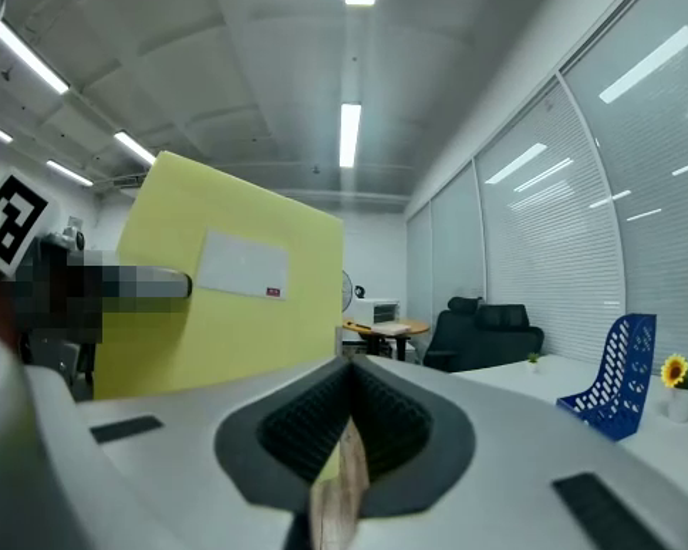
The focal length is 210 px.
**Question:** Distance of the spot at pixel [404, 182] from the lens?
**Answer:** Around 4.0 metres.

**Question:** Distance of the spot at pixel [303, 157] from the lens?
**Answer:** Around 3.7 metres.

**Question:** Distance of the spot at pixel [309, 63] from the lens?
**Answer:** Around 1.9 metres.

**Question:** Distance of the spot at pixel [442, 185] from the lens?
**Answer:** Around 2.4 metres.

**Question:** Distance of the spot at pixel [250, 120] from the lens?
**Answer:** Around 2.8 metres.

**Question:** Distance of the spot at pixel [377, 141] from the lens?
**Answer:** Around 3.2 metres.

